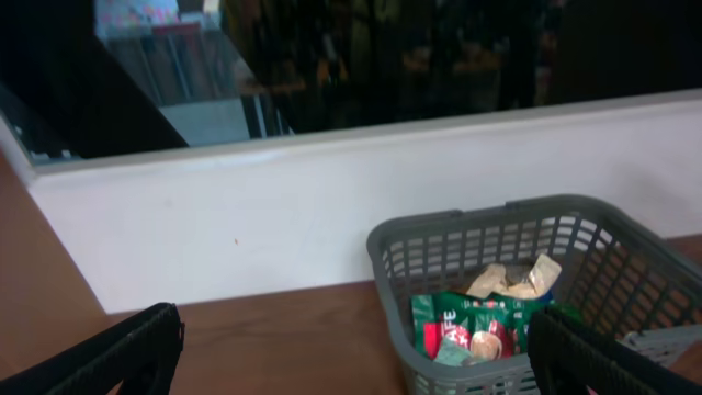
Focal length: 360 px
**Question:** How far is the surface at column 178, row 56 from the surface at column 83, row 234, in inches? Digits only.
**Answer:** 17.4

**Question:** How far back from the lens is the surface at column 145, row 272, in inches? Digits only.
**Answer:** 32.3

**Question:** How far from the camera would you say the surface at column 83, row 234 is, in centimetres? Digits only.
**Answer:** 75.6

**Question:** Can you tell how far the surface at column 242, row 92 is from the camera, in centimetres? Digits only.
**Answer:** 67.6

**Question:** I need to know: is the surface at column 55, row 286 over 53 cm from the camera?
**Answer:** yes

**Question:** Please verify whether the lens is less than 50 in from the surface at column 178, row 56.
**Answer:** yes

